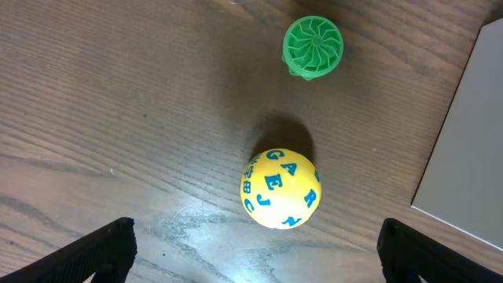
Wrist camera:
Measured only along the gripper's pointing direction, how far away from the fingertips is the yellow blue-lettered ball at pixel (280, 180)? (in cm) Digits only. 8.3
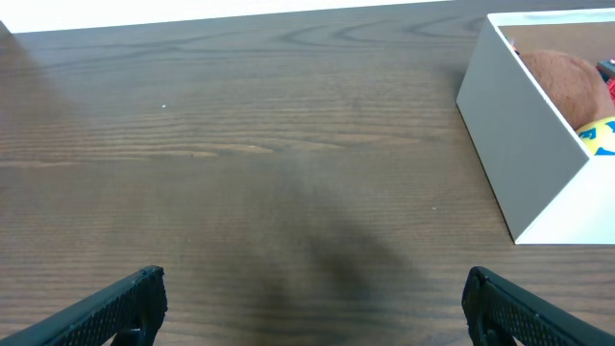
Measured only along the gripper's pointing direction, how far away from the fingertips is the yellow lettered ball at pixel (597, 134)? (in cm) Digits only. 13.1
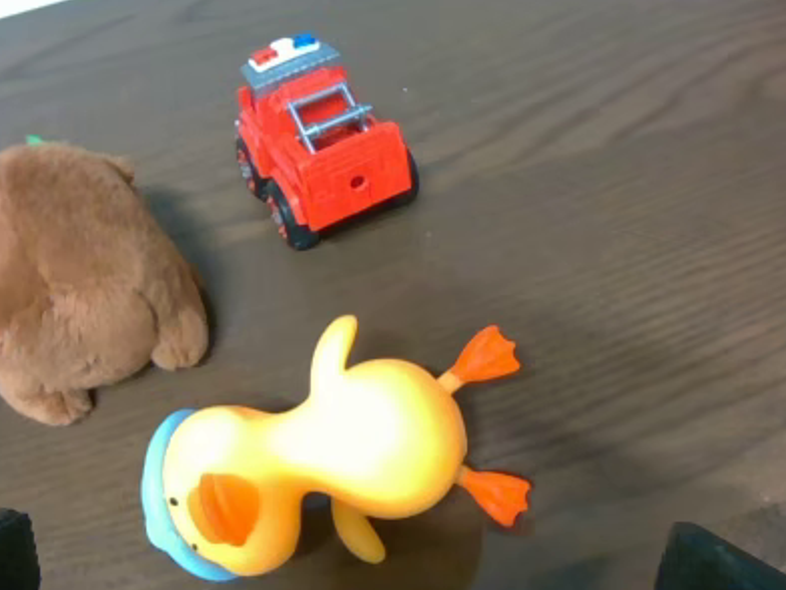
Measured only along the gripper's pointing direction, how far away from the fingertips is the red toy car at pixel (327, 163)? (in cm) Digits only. 19.3
